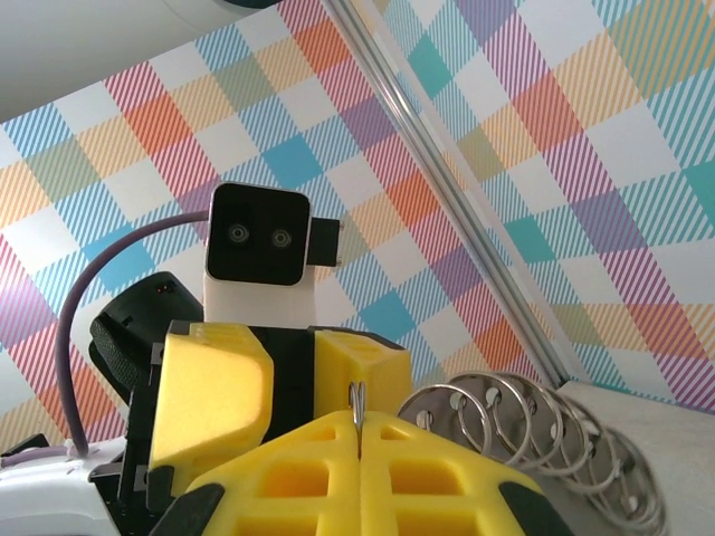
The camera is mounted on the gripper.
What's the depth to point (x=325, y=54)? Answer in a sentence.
Point (x=325, y=54) has a depth from the camera of 0.858 metres.
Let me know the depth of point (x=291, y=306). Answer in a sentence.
The estimated depth of point (x=291, y=306) from the camera is 0.198 metres.
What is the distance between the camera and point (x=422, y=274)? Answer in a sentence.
Seen from the camera, point (x=422, y=274) lies at a depth of 0.872 metres.
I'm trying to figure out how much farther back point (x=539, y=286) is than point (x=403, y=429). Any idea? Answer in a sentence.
The depth gap between point (x=403, y=429) and the farther point (x=539, y=286) is 0.745 metres.
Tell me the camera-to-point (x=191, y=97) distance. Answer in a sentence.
The z-distance from the camera to point (x=191, y=97) is 0.794 metres.
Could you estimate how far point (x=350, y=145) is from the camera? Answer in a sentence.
In camera coordinates, point (x=350, y=145) has a depth of 0.858 metres.
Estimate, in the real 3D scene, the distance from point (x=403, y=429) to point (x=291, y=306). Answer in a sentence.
A straight line from point (x=403, y=429) to point (x=291, y=306) would be 0.123 metres long.
